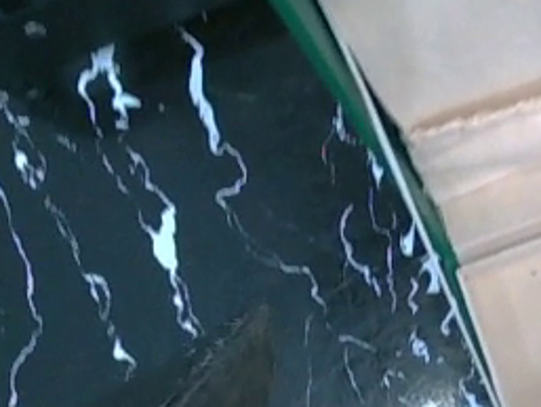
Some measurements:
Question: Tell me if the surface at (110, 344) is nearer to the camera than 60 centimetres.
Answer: Yes.

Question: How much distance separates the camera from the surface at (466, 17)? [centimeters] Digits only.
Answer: 20.1

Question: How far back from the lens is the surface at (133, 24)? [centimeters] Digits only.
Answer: 37.3

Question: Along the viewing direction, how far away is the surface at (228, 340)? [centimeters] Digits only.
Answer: 12.6

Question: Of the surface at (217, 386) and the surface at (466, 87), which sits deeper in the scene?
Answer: surface at (466, 87)

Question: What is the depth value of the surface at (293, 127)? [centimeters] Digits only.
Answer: 37.5

